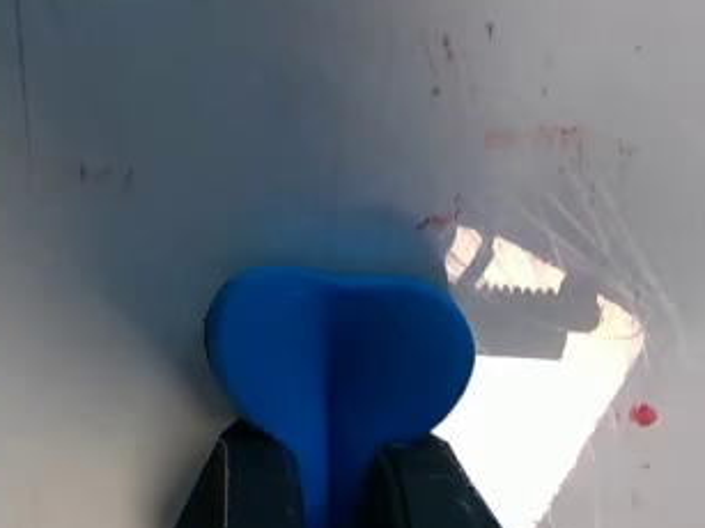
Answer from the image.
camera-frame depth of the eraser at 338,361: 0.113 meters
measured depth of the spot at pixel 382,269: 0.133 meters
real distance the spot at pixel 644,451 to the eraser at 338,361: 0.063 meters
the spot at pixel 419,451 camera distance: 0.109 meters
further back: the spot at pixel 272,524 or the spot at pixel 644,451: the spot at pixel 644,451
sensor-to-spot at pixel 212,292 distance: 0.132 meters
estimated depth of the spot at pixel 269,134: 0.124 meters
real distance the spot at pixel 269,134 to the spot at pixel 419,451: 0.047 meters
